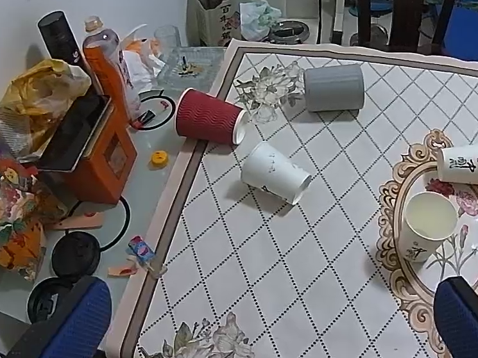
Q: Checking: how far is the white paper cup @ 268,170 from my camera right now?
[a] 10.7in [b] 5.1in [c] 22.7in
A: c
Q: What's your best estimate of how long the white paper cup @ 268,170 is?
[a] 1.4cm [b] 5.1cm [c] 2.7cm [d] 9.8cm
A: d
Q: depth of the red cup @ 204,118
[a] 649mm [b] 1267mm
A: a
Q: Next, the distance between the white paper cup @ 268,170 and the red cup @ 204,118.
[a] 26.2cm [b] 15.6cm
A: b
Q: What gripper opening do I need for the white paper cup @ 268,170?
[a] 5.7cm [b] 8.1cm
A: a
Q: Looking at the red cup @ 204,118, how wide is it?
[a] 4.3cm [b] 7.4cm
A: b
